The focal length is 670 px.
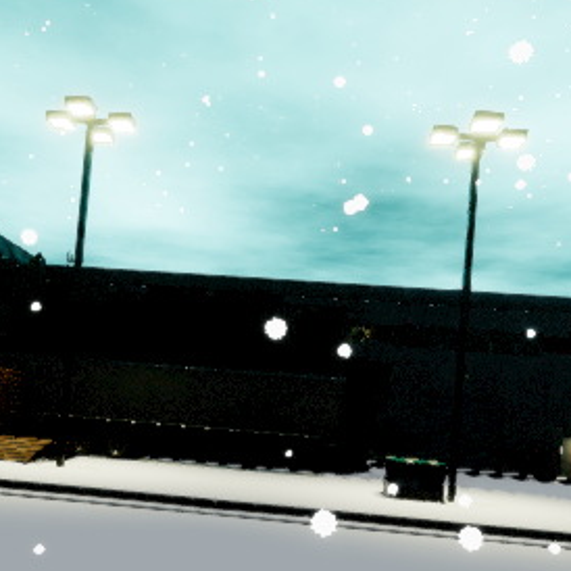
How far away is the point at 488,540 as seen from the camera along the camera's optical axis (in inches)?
481

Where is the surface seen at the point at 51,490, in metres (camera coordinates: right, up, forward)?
(-4.86, -4.30, 13.01)

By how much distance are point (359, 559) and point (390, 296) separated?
33.6 meters

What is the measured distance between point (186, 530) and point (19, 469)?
7031 millimetres

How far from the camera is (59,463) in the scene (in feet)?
57.6

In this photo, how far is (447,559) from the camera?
9.90 meters

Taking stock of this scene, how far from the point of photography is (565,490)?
31189mm

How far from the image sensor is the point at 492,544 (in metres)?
11.8

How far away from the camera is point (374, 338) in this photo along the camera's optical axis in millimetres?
41773

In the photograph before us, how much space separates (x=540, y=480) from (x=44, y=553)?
3543 cm

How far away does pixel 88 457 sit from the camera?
22095 millimetres

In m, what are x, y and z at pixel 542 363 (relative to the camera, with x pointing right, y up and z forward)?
(15.58, -5.17, 41.32)

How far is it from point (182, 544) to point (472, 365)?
1371 inches

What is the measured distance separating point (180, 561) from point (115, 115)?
14.4 m

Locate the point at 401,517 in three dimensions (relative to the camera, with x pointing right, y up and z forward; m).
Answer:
(2.28, -4.66, 12.70)

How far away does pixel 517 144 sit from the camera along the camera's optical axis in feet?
63.4

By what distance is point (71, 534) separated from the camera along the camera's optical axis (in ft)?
29.9
